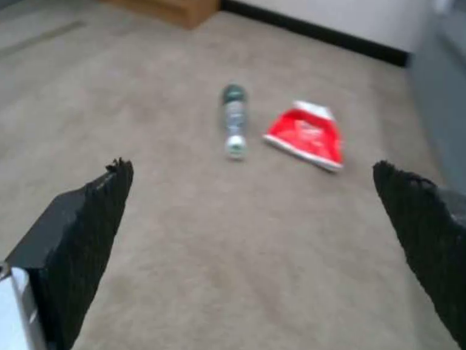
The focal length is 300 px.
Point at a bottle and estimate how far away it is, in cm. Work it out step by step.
Pixel: (234, 120)
Opposite edges: (233, 84), (233, 158)
Span in pixels = 158 - 84 = 74 px
Actual span ≈ 14.3 cm
Distance = focal length · actual span / span in pixels = 300 · 14.3 / 74 = 58.0 cm
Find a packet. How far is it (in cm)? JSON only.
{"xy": [305, 136], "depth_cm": 61.8}
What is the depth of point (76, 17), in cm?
97.7
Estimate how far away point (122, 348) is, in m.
0.319
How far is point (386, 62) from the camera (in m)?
1.177
